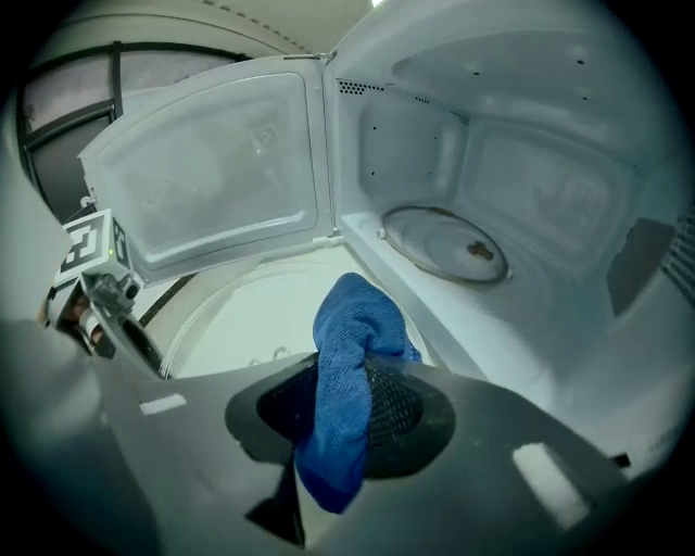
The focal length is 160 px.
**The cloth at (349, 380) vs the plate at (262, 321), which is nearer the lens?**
The cloth.

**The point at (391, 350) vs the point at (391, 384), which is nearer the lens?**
The point at (391, 384).

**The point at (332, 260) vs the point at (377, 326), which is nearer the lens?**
The point at (377, 326).

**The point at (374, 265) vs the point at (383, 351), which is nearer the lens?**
The point at (383, 351).

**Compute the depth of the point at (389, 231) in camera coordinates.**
20.0 cm.

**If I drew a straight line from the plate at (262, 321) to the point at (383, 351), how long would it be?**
13.4 cm.

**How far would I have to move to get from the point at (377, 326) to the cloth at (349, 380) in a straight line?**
3.8 cm.

